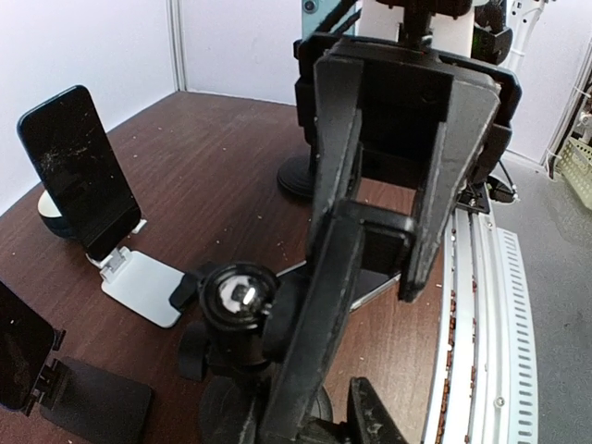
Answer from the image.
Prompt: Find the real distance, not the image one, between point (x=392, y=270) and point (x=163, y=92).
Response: 88.8 cm

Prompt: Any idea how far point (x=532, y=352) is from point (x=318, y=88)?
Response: 35.8 cm

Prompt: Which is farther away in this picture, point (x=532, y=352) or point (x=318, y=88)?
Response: Point (x=532, y=352)

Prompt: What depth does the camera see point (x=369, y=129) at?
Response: 13.9 cm

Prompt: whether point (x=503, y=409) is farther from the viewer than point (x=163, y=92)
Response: Nope

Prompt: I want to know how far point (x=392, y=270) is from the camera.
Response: 9.0 cm

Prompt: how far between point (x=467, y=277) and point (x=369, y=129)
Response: 29.6 cm

